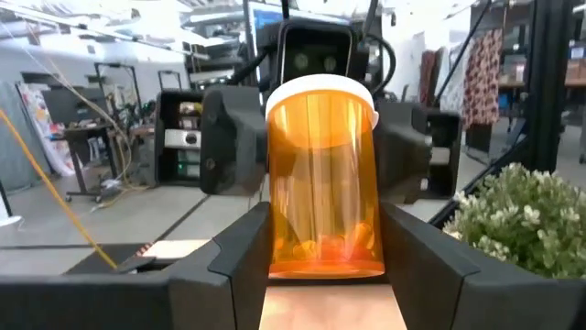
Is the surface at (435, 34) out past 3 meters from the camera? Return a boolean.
true
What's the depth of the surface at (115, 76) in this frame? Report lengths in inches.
Looks like 181 inches.
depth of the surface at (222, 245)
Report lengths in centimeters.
About 7 centimeters.
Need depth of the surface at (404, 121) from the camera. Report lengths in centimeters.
16 centimeters from the camera.
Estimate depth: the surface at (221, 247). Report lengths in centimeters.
It's about 7 centimeters away.
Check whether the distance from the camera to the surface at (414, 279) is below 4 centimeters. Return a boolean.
false
